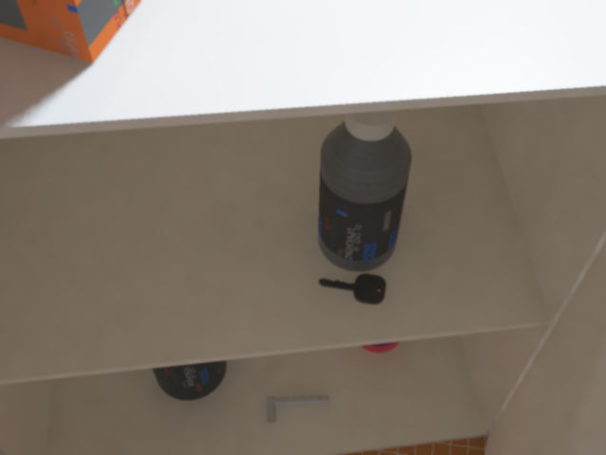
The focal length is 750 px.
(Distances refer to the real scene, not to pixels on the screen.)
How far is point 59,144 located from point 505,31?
39.4 cm

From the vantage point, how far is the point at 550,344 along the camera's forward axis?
51.7 centimetres

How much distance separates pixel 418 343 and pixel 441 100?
48.0 centimetres

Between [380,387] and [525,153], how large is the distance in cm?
30.3

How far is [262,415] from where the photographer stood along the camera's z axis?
72.1cm

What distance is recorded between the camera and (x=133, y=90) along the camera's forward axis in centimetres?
32.0

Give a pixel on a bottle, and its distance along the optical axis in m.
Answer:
(362,190), 0.461 m

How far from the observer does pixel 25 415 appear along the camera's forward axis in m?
0.653

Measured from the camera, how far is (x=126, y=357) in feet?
1.650

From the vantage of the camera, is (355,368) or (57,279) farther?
(355,368)

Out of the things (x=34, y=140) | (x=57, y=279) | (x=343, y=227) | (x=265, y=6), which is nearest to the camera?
(x=265, y=6)

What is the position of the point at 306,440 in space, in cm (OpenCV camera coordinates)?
(0.3, 20.1, 70.7)

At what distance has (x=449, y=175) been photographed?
0.592m

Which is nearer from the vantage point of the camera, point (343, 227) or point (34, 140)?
point (343, 227)

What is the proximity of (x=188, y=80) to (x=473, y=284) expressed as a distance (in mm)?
292

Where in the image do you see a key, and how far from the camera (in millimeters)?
[362,287], 529 millimeters

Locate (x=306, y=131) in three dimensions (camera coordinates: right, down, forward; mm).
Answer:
(3, -80, 618)

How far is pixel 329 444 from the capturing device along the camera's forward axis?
70.4 cm

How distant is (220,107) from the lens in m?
0.315
